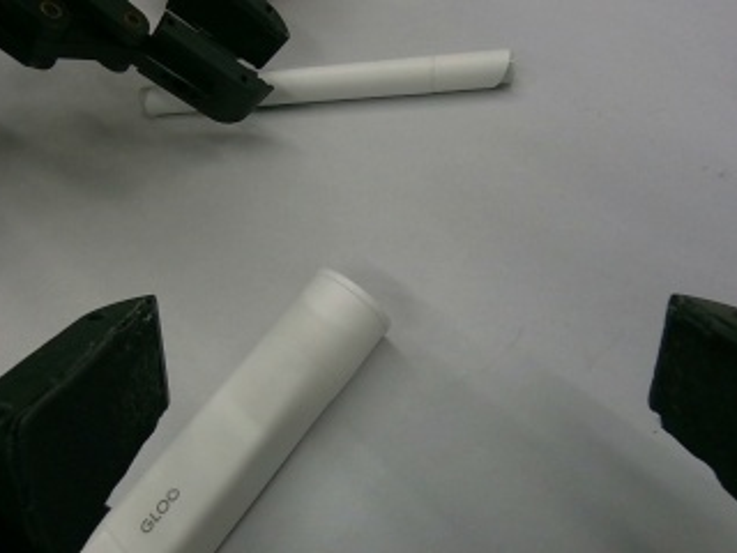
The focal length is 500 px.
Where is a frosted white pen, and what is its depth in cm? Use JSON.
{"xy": [176, 514], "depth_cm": 10.7}
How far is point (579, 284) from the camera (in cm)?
13.8
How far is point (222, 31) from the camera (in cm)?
18.7
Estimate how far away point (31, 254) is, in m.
0.18
